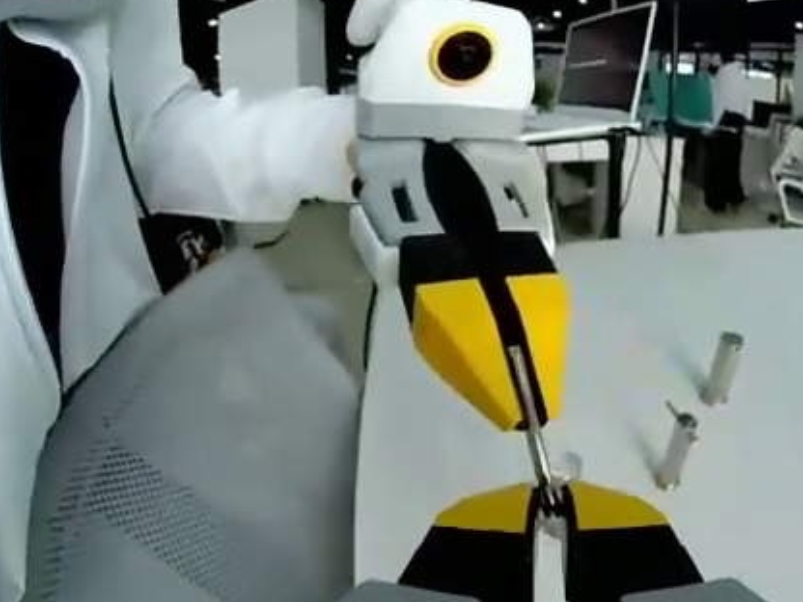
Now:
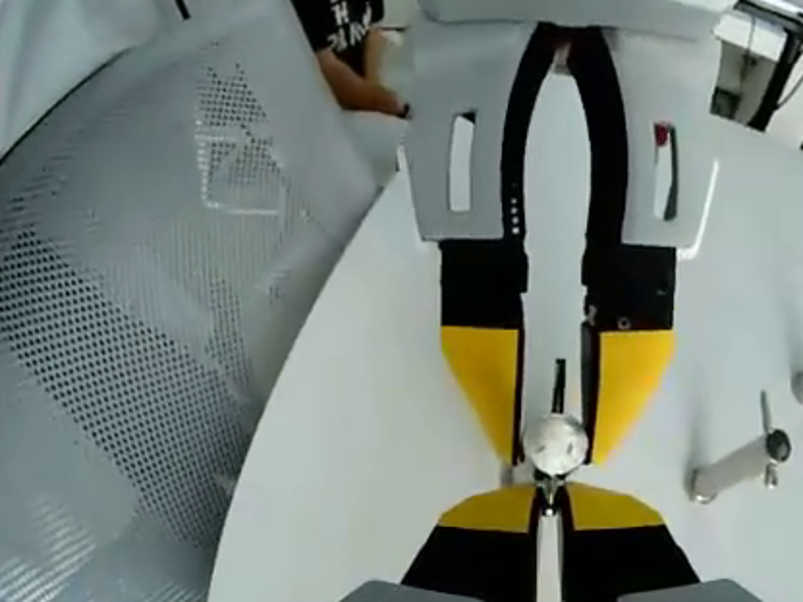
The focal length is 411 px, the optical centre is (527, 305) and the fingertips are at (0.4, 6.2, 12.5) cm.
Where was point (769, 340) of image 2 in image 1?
[668, 376]
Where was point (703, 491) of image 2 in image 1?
[669, 480]
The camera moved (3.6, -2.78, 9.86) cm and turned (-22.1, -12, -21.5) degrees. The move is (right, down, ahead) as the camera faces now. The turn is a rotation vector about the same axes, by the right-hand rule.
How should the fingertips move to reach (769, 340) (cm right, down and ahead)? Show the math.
In image 1: (668, 376)
Lens distortion: too large to triangulate
Estimated depth ≈ 22.8 cm
Right of the camera ≈ 15.4 cm
Down from the camera ≈ 2.2 cm
Offset = (right, down, depth) − fingertips = (15.4, 2.2, 22.8) − (0.4, 6.2, 12.5) = (15.0, -4.0, 10.3) cm
Between the fingers? no
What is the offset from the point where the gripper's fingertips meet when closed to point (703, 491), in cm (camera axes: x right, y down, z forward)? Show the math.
In image 1: (669, 480)
Lens distortion: large, but it has little effect on this depth
With the camera's turn undone = (669, 480) rotated by (22.1, 12, 21.5) degrees = (705, 375)
Shift in y = 375 − 491 = -116 px
Pixels from centre = 375 − 305 = 70 px
Depth = (focal length × move down − pixels from centre × move ahead) ÷ shift = (411 × (-2.78) − 70 × 9.86) ÷ (-116) = (-1142.58 − 690.2) ÷ (-116) = -1832.78 ÷ (-116) = 15.8 cm
Right of the camera ≈ 7.9 cm
Down from the camera ≈ 8.3 cm
Offset = (right, down, depth) − fingertips = (7.9, 8.3, 15.8) − (0.4, 6.2, 12.5) = (7.5, 2.1, 3.3) cm
Between the fingers? no
